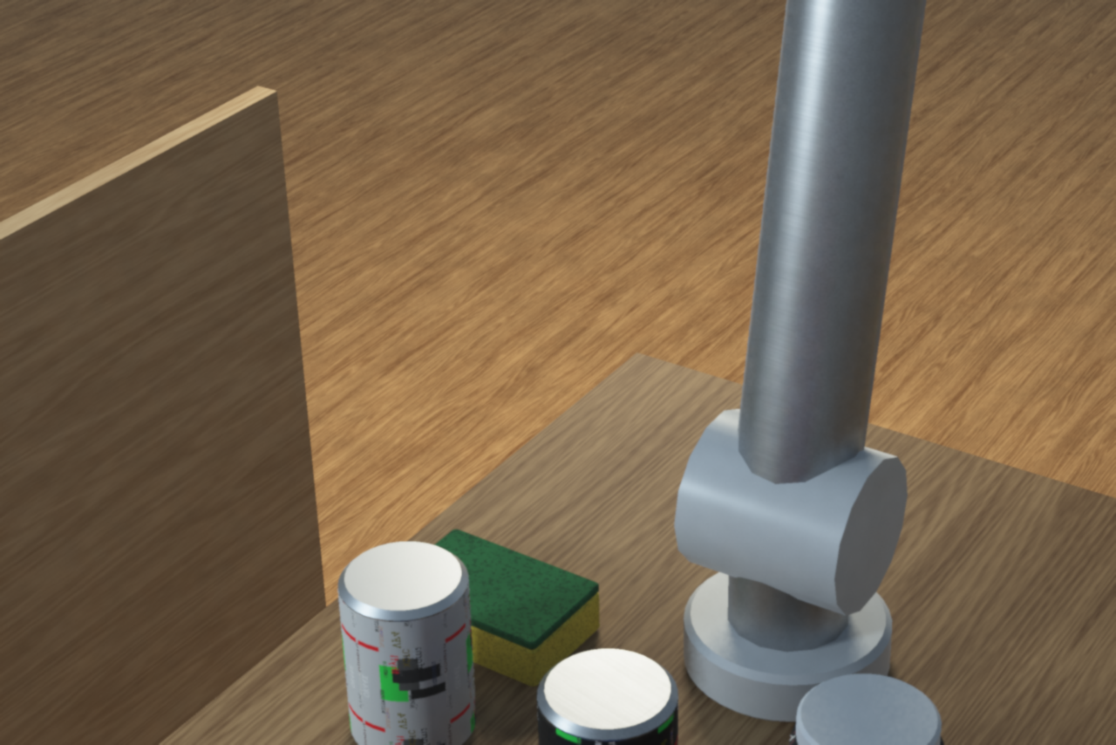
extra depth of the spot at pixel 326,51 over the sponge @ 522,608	9.7 feet
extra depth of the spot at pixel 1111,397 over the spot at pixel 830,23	6.5 feet
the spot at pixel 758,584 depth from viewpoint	4.2 feet
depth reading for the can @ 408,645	4.0 feet
